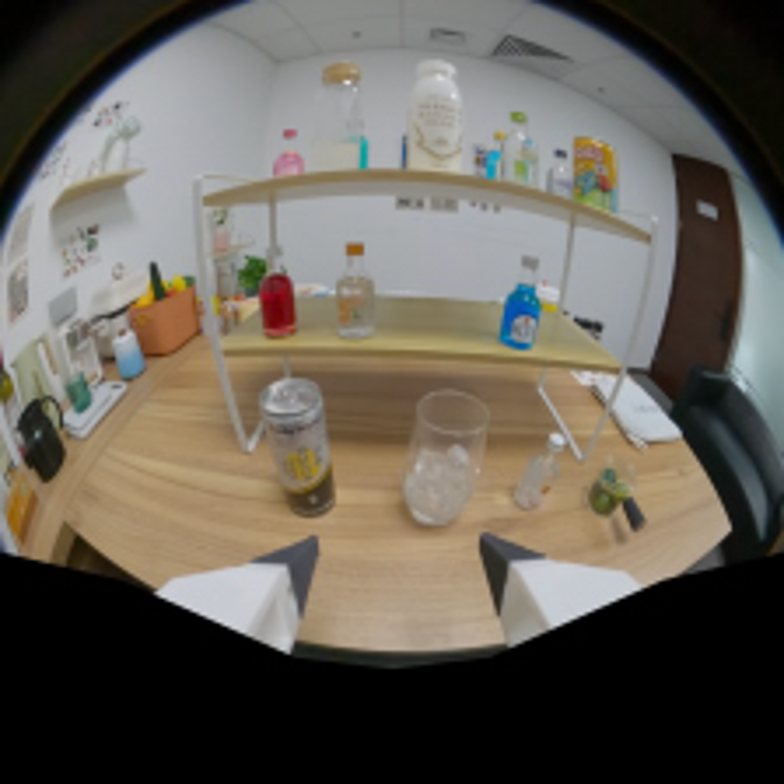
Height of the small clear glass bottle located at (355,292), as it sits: 246 mm
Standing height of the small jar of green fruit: 52 mm
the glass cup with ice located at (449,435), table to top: 134 mm
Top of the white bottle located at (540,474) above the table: 99 mm
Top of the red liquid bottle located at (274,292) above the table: 242 mm
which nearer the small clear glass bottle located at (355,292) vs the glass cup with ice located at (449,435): the glass cup with ice
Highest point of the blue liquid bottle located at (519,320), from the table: 253 mm
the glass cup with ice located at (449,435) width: 61 mm
